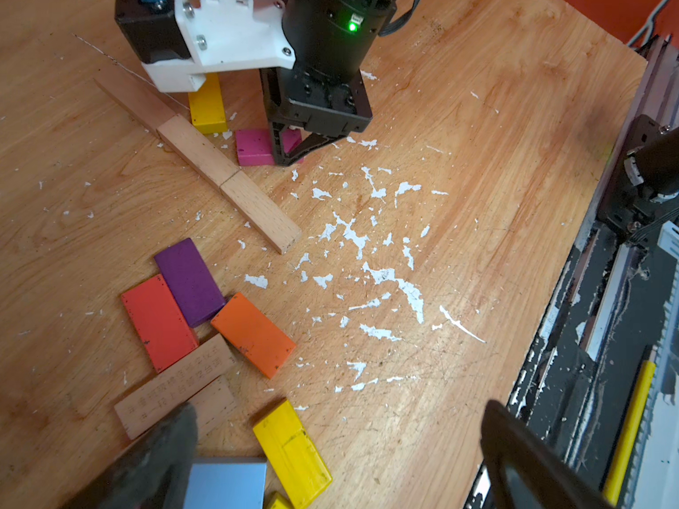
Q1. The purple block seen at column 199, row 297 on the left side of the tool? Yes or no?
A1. yes

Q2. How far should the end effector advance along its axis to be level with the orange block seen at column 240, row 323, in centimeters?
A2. 11.5 centimeters

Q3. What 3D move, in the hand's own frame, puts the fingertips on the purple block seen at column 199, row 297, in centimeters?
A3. left by 10.7 centimeters; down by 4.7 centimeters; forward by 12.5 centimeters

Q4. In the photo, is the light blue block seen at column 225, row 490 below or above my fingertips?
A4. below

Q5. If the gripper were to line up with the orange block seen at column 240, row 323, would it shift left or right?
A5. left

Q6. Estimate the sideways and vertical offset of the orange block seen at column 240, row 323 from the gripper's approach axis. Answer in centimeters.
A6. left by 7.4 centimeters; down by 6.2 centimeters

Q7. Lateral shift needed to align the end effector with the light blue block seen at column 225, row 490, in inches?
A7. left by 2.9 inches

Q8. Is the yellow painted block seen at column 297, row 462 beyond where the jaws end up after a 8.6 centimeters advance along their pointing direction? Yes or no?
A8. no

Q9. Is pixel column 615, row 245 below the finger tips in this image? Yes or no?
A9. no

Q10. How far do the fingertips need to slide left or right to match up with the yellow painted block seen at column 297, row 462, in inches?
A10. left by 1.1 inches

